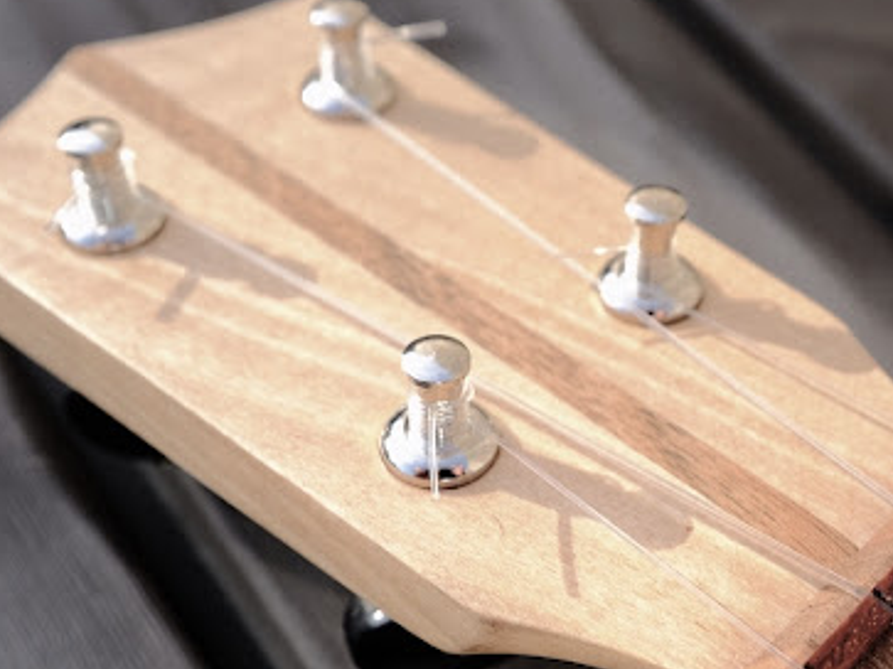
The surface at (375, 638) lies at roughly 25.9 centimetres from the camera.
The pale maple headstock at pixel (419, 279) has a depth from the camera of 25.4 centimetres.
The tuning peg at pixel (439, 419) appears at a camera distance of 23.3 centimetres.
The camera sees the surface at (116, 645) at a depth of 25.6 centimetres.
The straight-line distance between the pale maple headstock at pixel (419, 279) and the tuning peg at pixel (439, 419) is 2.7 centimetres.
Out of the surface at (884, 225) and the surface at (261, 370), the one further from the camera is the surface at (884, 225).
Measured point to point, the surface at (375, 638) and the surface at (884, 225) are 10.2 centimetres apart.
